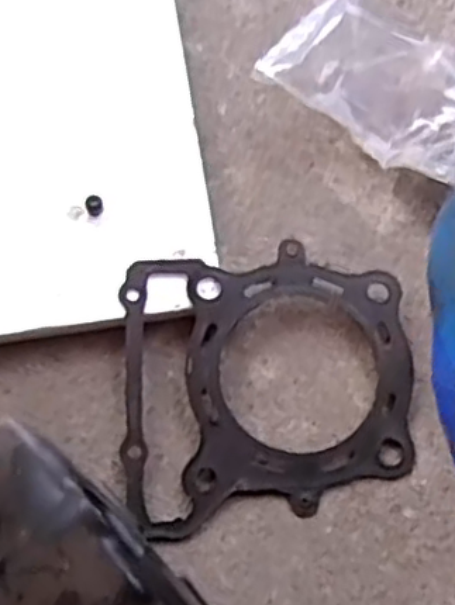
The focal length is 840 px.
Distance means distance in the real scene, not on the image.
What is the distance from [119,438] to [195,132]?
168 millimetres

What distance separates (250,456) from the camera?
0.40m

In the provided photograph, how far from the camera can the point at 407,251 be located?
44.6cm

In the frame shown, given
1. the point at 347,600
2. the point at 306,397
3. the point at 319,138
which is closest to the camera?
the point at 347,600

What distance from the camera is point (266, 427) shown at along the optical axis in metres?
0.41

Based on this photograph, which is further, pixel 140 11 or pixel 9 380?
pixel 140 11

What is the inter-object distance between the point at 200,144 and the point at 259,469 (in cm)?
18.1

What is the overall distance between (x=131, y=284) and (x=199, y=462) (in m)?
0.09

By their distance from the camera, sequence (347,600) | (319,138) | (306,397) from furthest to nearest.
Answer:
(319,138)
(306,397)
(347,600)

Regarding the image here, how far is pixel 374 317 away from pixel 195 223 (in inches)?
4.04

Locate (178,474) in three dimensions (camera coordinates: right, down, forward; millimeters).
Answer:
(-24, 83, 397)

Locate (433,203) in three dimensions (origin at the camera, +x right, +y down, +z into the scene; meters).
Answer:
(0.109, -0.053, 0.455)

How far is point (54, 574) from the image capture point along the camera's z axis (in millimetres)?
181

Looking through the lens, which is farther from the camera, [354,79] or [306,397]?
[354,79]

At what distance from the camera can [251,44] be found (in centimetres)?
48.4

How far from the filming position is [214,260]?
1.390ft

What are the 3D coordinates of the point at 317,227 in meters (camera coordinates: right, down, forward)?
(0.048, -0.040, 0.449)

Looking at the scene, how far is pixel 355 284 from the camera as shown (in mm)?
426

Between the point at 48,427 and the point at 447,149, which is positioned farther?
the point at 447,149

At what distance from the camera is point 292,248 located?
1.401 feet

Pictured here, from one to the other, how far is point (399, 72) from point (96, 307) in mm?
218

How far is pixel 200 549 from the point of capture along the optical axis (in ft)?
1.27

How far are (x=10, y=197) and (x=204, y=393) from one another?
0.469 feet
